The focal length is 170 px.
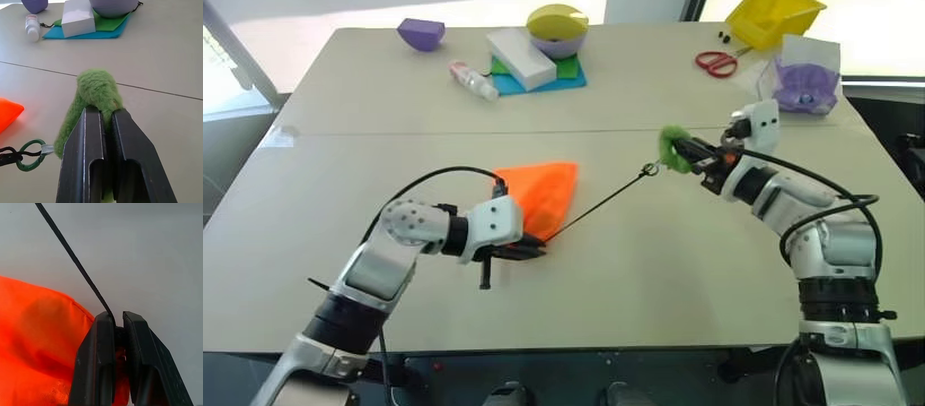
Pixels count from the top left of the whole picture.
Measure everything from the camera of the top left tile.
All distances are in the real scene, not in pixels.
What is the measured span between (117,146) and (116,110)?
0.02 meters

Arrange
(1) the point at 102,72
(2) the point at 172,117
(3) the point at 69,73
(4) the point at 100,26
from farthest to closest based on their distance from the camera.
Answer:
(4) the point at 100,26, (3) the point at 69,73, (2) the point at 172,117, (1) the point at 102,72

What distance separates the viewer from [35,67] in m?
0.35

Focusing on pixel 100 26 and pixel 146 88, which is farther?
pixel 100 26

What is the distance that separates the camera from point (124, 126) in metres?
0.07

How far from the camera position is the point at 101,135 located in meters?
0.06

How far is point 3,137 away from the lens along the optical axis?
0.747 feet

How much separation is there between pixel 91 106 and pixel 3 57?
427 millimetres

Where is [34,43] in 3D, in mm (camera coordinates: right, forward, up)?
(-177, 441, 153)

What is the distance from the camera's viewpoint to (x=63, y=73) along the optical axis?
0.32 metres

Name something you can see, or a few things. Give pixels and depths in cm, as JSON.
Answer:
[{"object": "fuzzy green charm", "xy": [94, 90], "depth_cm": 8.3}]

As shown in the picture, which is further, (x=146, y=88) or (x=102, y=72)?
(x=146, y=88)

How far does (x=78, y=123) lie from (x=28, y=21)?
0.50 meters

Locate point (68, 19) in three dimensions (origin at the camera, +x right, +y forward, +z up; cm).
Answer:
(-7.9, 40.4, 19.5)

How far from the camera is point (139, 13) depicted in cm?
45.5

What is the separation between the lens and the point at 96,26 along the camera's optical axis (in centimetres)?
41.7

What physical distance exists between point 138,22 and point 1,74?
33.7 centimetres

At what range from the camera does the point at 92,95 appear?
8.3 centimetres
